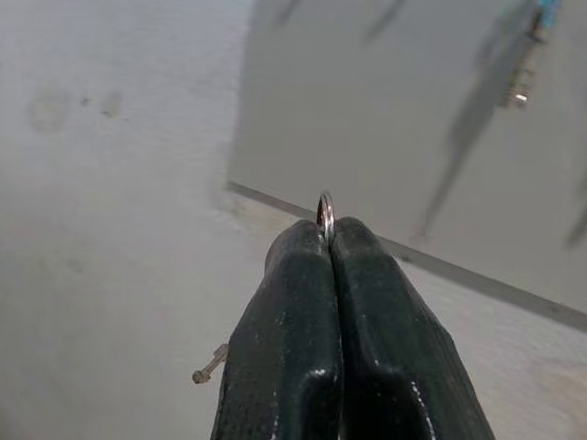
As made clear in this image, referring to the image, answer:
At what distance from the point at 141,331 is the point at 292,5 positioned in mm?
338

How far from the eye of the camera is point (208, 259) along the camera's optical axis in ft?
1.202

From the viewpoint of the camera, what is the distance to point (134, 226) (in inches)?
16.20

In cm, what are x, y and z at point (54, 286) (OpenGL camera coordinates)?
(-28.8, -8.0, -51.5)

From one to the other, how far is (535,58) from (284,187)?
0.552 ft

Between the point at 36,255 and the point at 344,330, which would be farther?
the point at 36,255

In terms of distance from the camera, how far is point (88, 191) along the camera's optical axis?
0.440 m

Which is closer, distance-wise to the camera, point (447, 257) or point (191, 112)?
point (447, 257)

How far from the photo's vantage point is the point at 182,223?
0.375 metres

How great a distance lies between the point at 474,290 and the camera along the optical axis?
9.91 inches

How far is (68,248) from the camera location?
0.482 m

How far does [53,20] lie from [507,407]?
0.496 metres

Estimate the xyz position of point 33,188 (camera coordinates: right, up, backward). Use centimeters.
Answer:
(-30.1, 3.7, -49.5)

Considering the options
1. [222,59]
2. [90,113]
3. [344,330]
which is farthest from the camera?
[90,113]

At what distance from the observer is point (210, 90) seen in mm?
328

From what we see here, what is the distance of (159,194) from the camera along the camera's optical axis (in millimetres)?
383

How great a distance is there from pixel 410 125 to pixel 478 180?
1.95 inches

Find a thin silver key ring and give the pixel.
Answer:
(324,210)
